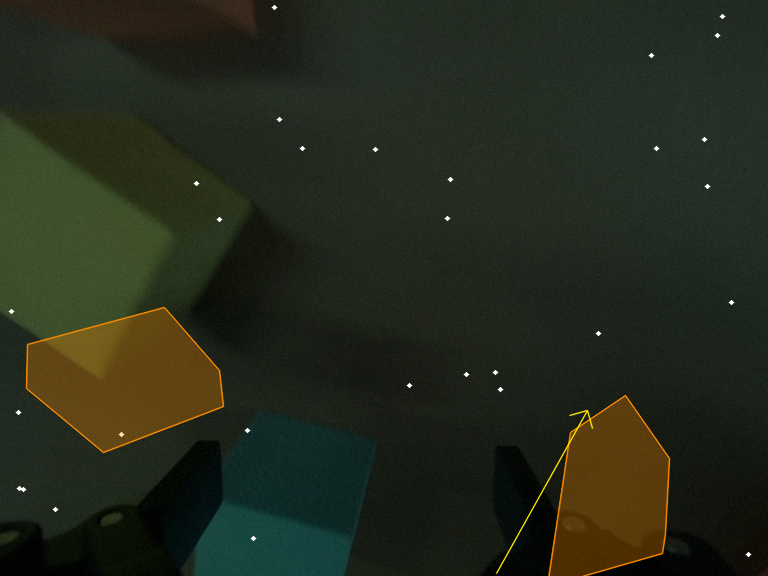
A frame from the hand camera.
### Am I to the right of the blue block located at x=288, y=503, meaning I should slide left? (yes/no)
Yes

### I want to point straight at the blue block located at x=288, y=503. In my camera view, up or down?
Down

